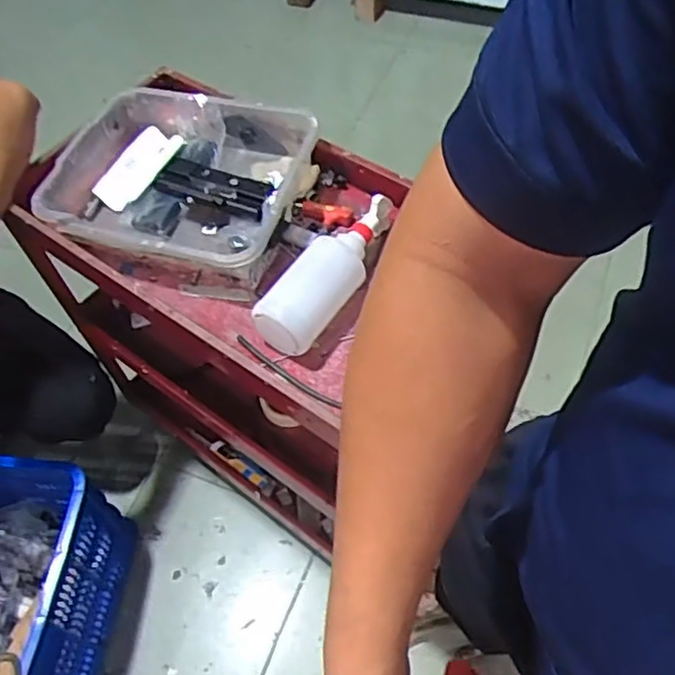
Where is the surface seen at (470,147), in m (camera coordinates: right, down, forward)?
(0.054, -0.078, 0.274)

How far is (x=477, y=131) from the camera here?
10.74 inches

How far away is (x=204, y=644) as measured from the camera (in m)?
1.241

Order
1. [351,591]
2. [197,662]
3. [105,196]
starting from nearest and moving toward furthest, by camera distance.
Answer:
[351,591] < [105,196] < [197,662]

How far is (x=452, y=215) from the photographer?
0.963 feet

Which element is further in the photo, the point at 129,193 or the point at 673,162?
the point at 129,193

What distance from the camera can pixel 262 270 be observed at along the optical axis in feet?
2.980

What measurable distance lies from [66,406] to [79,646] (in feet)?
1.429

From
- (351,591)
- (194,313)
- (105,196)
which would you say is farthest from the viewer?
(105,196)

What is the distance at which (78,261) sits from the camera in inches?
33.42

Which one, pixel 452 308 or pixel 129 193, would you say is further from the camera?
pixel 129 193

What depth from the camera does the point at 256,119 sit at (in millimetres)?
954

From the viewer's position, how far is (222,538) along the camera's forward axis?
1355 millimetres

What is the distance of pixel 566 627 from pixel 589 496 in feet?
0.209

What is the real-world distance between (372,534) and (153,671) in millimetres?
1065

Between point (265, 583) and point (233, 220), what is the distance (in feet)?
2.447

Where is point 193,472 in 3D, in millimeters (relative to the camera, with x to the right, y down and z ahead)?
(-303, 285, 1418)

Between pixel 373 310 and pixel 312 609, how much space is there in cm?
104.7

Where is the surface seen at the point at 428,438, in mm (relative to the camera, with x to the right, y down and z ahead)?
(45, 49, 328)

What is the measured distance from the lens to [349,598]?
0.355 meters

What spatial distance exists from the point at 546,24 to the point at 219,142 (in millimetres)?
808

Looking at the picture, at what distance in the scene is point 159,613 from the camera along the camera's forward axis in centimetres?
127.7

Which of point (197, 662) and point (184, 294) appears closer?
point (184, 294)
